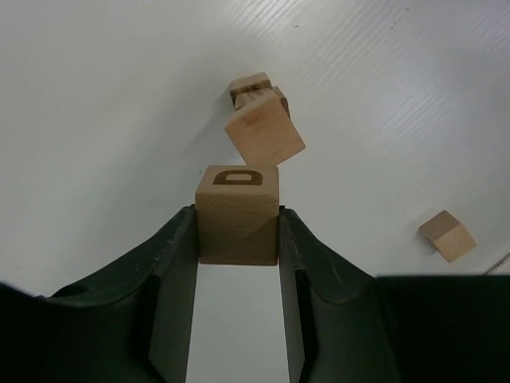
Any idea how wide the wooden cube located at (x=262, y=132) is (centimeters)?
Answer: 3.0cm
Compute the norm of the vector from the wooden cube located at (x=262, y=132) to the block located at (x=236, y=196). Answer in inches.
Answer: 2.3in
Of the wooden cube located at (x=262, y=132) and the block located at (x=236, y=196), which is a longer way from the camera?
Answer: the wooden cube
